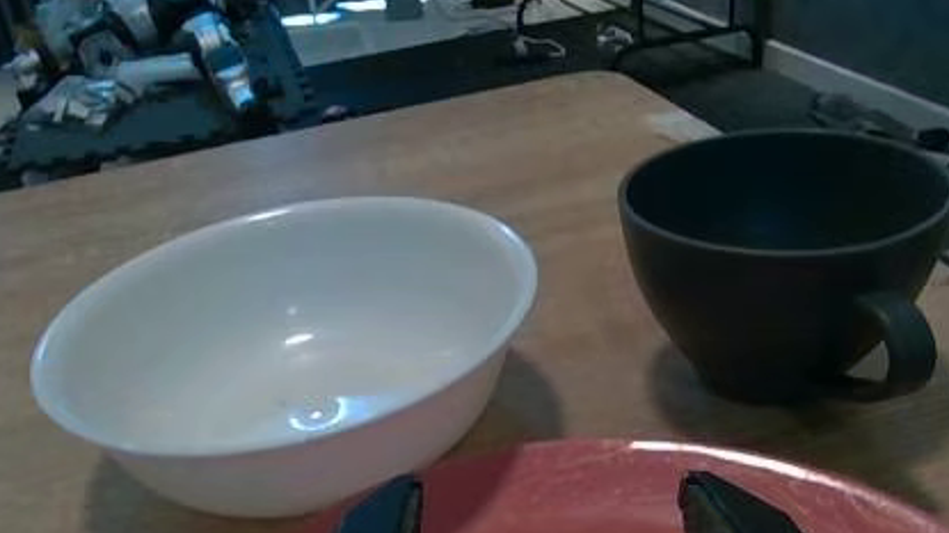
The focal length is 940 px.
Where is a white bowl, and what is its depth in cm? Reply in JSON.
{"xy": [289, 337], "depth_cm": 34.4}
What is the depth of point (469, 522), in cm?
25.1
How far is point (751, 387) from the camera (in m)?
0.294
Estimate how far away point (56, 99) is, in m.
1.536
